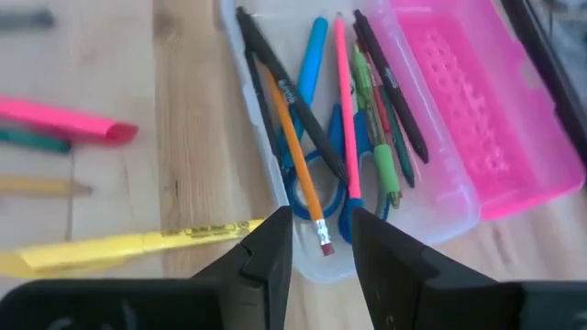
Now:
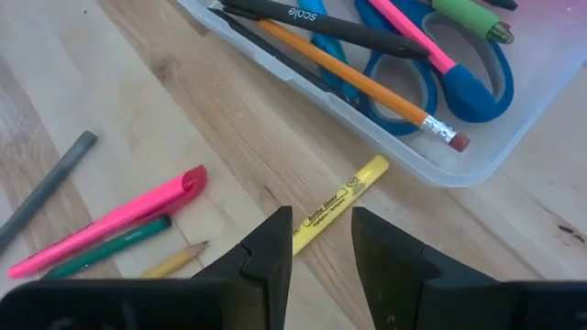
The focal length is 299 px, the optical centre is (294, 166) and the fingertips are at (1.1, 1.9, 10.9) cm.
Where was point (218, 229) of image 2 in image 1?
[109, 185]
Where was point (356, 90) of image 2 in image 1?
[292, 163]
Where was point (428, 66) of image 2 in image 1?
[344, 185]
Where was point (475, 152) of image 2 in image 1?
[332, 260]
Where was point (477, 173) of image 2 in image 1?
[324, 277]
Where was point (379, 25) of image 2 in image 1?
[337, 138]
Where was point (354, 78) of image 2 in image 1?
[296, 157]
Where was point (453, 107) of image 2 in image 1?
[340, 222]
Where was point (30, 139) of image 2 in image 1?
out of view
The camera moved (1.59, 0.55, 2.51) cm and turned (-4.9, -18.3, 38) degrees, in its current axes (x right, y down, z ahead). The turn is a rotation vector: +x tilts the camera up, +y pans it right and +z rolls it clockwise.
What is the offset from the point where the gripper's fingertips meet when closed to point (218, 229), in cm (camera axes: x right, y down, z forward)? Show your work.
Match in image 1: (109, 185)
Lens distortion: small
With the camera's turn undone = (109, 185) rotated by (4.9, 18.3, -38) degrees = (253, 228)
Shift in x = 253 - 218 = 35 px
Pixels from centre = 253 - 294 = -41 px
Depth = (focal length × move right - pixels from centre × move ahead) / shift = (299 × 1.59 - (-41) × 2.51) / 35 = (475.41 - (-102.91)) / 35 = 578.32 / 35 = 16.5 cm
Right of the camera = (x - centre x) × depth / focal length = (218 - 294) × 16.5 / 299 = -4.2 cm
Down from the camera = (y - centre y) × depth / focal length = (229 - 166) × 16.5 / 299 = 3.5 cm
Offset = (right, down, depth) - fingertips = (-4.2, 3.5, 16.5) - (1.1, 1.9, 10.9) = (-5.3, 1.6, 5.6) cm
Between the fingers? no
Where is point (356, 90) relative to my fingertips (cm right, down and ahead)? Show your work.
Match in image 1: (292, 163)
Lens distortion: small
With the camera's turn undone = (292, 163) rotated by (4.9, 18.3, -38) degrees = (374, 108)
Shift in x = 374 - 356 = 18 px
Pixels from centre = 374 - 294 = 80 px
Depth = (focal length × move right - pixels from centre × move ahead) / shift = (299 × 1.59 - 80 × 2.51) / 18 = (475.41 - 200.8) / 18 = 274.61 / 18 = 15.3 cm
Right of the camera = (x - centre x) × depth / focal length = (356 - 294) × 15.3 / 299 = 3.2 cm
Down from the camera = (y - centre y) × depth / focal length = (90 - 166) × 15.3 / 299 = -3.9 cm
Offset = (right, down, depth) - fingertips = (3.2, -3.9, 15.3) - (1.1, 1.9, 10.9) = (2.1, -5.8, 4.4) cm
Between the fingers? no
